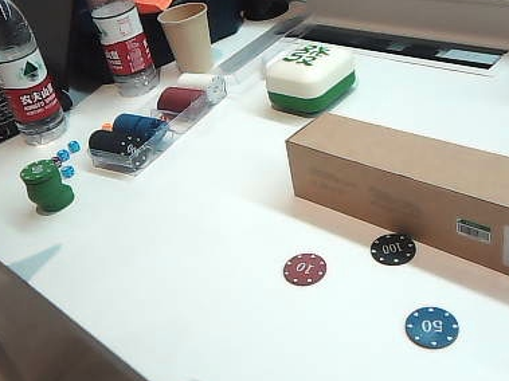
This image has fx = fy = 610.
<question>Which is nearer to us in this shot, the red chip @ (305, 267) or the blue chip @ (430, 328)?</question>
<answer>the blue chip</answer>
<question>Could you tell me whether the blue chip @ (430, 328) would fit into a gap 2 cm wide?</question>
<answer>no</answer>
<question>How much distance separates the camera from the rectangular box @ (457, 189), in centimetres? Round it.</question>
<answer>49 cm</answer>
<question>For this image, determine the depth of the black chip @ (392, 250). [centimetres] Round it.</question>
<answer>54 cm</answer>
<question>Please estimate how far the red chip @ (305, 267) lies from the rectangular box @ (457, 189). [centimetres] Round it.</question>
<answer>15 cm</answer>
